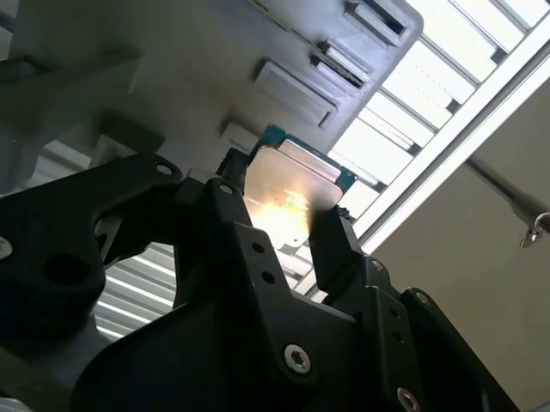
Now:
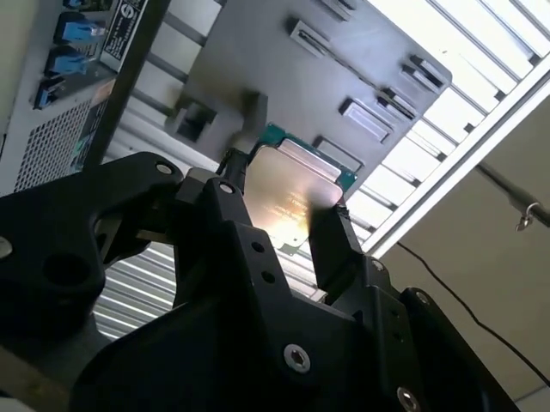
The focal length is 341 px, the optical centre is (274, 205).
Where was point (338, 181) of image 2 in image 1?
moved
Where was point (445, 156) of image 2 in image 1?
[420, 148]
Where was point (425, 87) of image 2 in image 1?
[380, 37]
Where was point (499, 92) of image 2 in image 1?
[498, 50]
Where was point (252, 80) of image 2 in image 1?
[116, 29]
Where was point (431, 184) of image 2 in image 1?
[402, 189]
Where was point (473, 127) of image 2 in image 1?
[460, 105]
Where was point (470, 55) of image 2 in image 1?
out of view
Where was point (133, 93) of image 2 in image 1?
out of view
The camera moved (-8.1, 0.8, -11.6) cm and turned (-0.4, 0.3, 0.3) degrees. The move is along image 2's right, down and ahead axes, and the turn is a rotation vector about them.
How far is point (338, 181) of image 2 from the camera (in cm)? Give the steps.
Same point in image 1: it moved, so can't triangulate
Estimated depth ≈ 14.4 cm
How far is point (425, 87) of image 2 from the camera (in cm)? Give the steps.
Same point in image 1: (380, 37)
Lens distortion: small
Without the rotation = (380, 37) rotated by (0.4, -0.3, -0.3) degrees = (378, 34)
Parallax in y = 34 - 87 = -53 px
Pixels from centre = 34 - 205 = -171 px
Depth = (focal length × move down - pixels from centre × move ahead) / parallax = (341 × 0.8 - (-171) × (-11.6)) / (-53) = (272.8 - 1983.6) / (-53) = -1710.8 / (-53) = 32.3 cm
